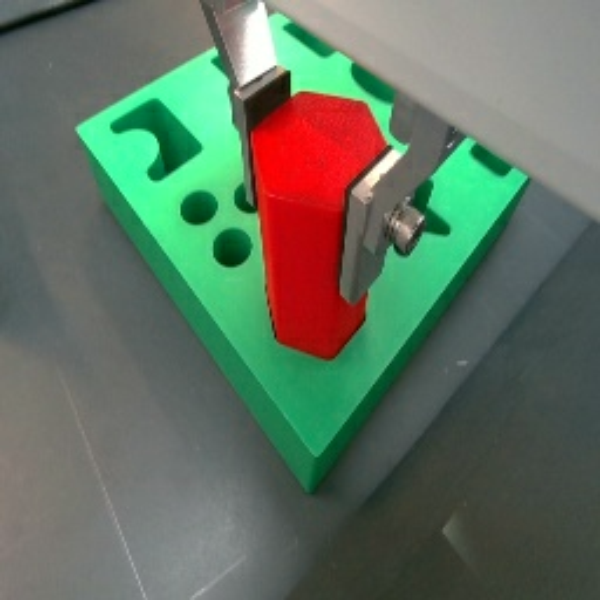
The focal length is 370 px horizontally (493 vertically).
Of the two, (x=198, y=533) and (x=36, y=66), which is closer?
(x=198, y=533)

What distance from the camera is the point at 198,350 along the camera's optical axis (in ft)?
0.771

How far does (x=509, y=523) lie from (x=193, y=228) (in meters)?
0.188

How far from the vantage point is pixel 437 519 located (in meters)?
0.165

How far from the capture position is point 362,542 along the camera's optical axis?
177mm

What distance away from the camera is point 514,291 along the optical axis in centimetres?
26.1

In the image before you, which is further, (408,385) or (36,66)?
(36,66)

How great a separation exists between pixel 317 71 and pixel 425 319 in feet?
0.568

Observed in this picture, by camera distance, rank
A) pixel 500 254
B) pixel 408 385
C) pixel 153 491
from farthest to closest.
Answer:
pixel 500 254, pixel 408 385, pixel 153 491

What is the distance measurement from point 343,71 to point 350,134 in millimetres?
169

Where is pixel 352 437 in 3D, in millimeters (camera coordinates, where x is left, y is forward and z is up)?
(-34, 207, -58)

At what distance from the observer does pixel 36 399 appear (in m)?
0.218

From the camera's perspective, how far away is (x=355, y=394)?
6.78 inches

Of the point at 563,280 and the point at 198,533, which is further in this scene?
the point at 563,280

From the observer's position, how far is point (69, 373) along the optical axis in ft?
0.741

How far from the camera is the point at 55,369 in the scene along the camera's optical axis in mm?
227

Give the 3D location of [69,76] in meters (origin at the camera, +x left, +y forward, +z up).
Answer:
(0.222, 0.359, 0.166)

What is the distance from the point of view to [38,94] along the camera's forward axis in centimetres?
34.4

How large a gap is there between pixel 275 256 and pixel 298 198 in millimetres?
26

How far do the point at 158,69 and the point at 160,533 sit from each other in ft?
1.073

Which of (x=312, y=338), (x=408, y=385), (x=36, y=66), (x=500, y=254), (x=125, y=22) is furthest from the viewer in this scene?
(x=125, y=22)

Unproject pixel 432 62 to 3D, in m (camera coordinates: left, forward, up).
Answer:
(-0.027, 0.070, 0.034)

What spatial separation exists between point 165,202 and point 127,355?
3.03 inches
